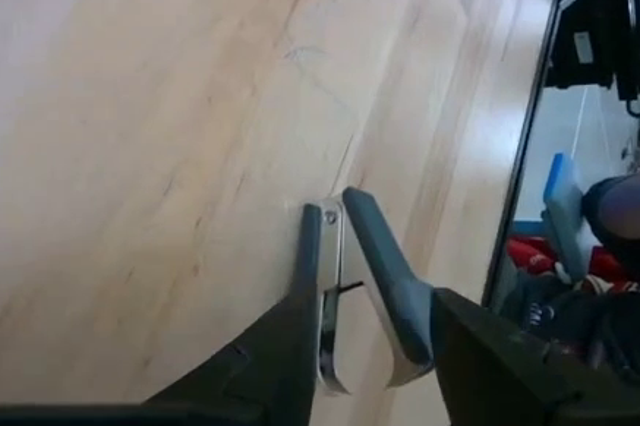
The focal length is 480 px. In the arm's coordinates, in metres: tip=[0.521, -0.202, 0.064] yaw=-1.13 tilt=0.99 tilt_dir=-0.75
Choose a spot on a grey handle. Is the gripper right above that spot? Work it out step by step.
Grey handle: at (394, 300)
Going straight down, the gripper lands at: (376, 305)
Error right in the picture ~ -0.002 m
Error up in the picture ~ 0.002 m
Picture right, in the arm's axes = (cos(yaw), sin(yaw)) = (cos(-1.13), sin(-1.13)) = (0.427, -0.904)
Picture up, in the arm's axes = (-sin(yaw), cos(yaw)) = (0.904, 0.427)
Move = error right * picture right + error up * picture up = -0.002 * (0.427, -0.904) + 0.002 * (0.904, 0.427) = (0.001, 0.003) m
New position = tip + move = (0.521, -0.202) + (0.001, 0.003) = (0.522, -0.199) m
Length of the move = sqrt(0.001**2 + 0.003**2) = 0.003 m
Lined up (within 0.02 m)? 0.003 < 0.02, so yes
